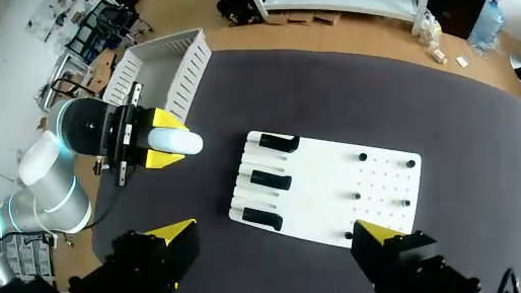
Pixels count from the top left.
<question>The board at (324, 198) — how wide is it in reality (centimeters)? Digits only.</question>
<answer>15.7</answer>
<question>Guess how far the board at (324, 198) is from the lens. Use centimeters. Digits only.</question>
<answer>31.7</answer>
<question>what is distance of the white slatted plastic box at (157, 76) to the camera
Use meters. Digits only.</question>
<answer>0.520</answer>
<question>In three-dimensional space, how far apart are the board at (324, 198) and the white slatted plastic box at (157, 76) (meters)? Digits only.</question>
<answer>0.549</answer>
